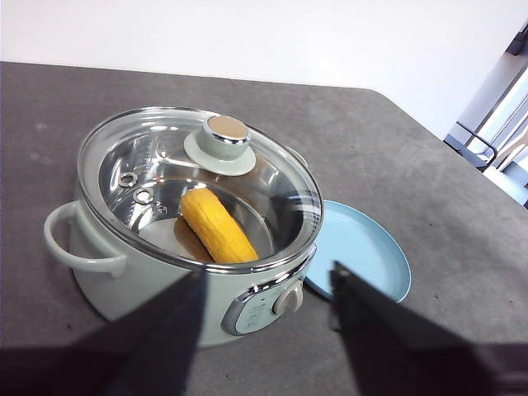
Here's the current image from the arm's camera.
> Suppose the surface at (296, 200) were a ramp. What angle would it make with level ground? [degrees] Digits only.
70
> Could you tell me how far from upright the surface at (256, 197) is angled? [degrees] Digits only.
12
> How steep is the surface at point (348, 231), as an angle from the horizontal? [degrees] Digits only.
1
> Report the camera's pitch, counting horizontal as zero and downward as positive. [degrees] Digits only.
37
